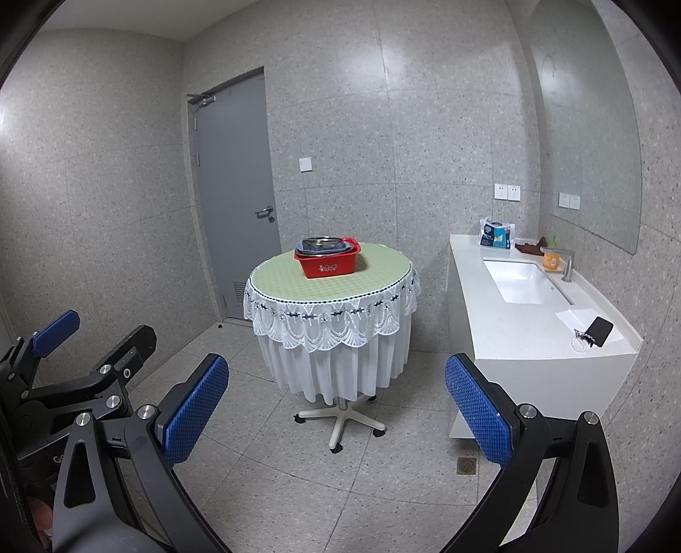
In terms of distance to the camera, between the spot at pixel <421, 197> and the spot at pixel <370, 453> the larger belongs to the spot at pixel <421, 197>.
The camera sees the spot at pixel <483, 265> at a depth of 1.00 meters.
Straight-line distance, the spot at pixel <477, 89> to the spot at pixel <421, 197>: 0.77 meters.
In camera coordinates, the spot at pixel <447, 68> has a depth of 1.03 meters.
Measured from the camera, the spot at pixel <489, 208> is 1.29 meters away.
